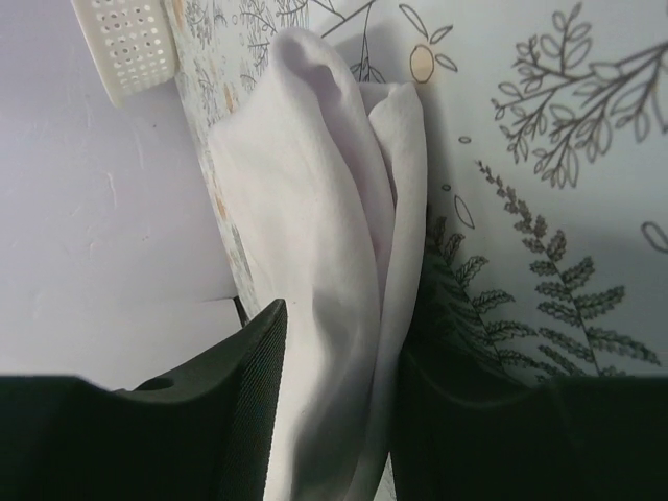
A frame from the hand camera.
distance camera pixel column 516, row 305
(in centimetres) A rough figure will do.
About 9 centimetres from the camera.

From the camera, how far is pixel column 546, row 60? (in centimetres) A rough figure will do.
6 centimetres or so.

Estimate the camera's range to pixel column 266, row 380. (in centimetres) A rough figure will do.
I'd say 10 centimetres.

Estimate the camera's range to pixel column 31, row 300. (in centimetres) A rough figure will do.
I'd say 68 centimetres.

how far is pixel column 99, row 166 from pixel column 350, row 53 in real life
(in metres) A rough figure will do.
That's roughly 0.67 metres.

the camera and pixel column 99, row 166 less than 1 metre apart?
yes

